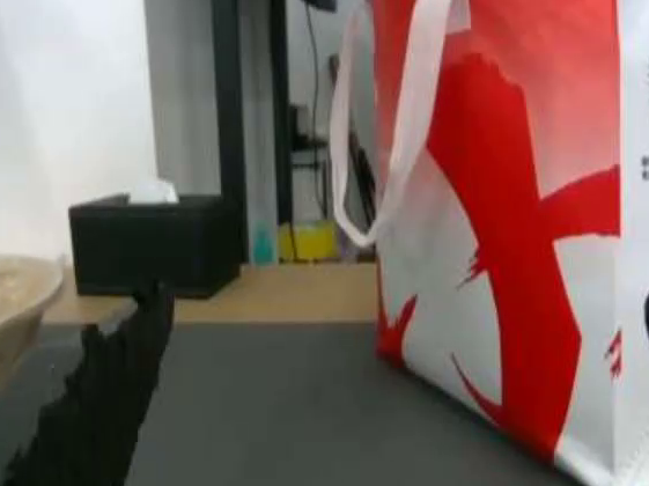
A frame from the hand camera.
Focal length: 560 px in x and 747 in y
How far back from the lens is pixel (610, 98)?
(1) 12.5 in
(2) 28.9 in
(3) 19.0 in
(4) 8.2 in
(1) 12.5 in
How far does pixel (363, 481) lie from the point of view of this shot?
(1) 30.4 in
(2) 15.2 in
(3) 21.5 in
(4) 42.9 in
(2) 15.2 in
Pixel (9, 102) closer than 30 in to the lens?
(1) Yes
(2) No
(2) No
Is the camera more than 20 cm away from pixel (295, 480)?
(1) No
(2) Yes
(2) Yes
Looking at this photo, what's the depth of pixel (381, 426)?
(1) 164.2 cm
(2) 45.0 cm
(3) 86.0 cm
(2) 45.0 cm
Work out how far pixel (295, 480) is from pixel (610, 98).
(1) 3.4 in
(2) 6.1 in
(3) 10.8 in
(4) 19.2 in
(3) 10.8 in
